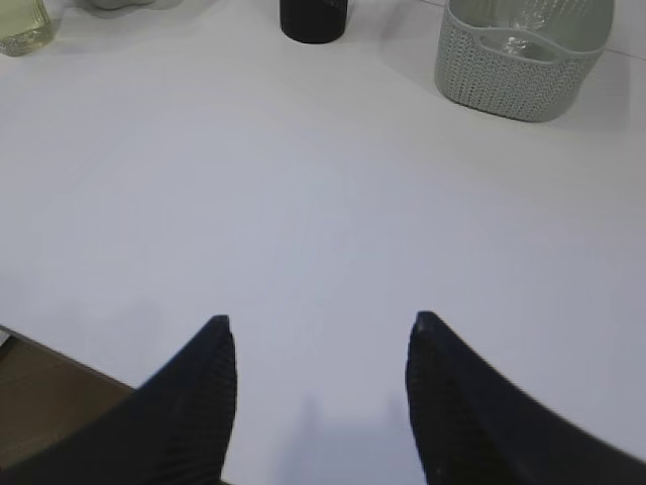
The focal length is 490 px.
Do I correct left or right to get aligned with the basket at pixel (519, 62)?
right

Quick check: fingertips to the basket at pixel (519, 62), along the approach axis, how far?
36.9 cm

